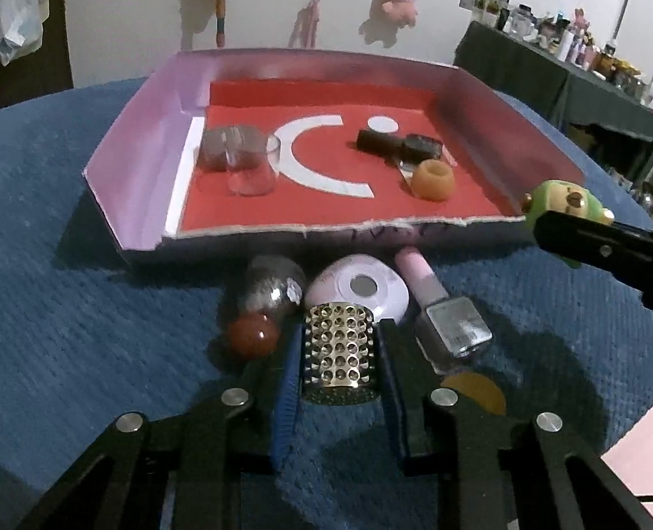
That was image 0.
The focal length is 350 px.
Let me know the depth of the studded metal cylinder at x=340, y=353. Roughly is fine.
About 11 cm

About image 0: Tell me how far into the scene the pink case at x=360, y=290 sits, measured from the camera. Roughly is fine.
About 17 cm

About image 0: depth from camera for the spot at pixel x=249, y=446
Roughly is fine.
About 7 cm

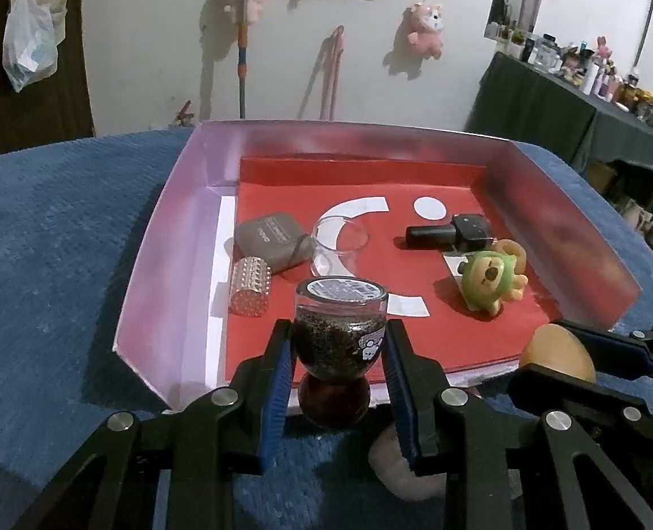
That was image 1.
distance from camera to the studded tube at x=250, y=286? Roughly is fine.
About 21 cm

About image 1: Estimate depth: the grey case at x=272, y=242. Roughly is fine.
About 25 cm

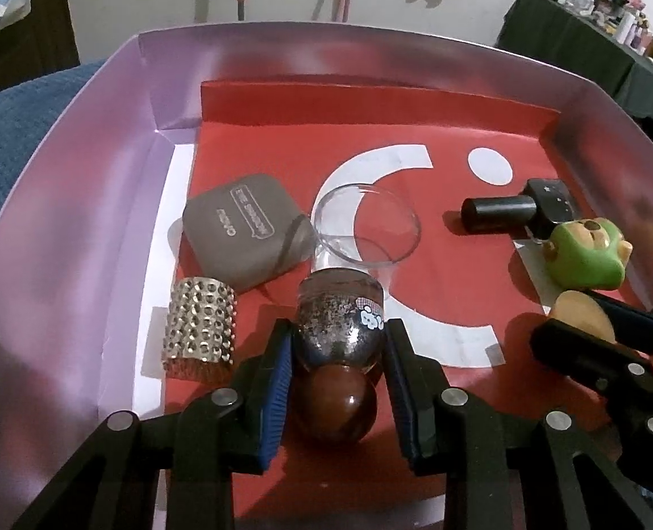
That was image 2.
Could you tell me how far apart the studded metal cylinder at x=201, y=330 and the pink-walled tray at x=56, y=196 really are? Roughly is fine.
About 7 cm

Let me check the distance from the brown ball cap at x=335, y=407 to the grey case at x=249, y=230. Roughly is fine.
About 8 cm

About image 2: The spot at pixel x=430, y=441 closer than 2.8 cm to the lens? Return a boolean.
False

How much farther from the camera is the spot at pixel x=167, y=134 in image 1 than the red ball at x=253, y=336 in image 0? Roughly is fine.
24 cm

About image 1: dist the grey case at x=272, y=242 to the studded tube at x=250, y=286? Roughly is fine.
About 5 cm

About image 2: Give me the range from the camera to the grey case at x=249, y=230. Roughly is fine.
About 14 cm

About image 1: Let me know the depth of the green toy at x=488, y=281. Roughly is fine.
About 23 cm

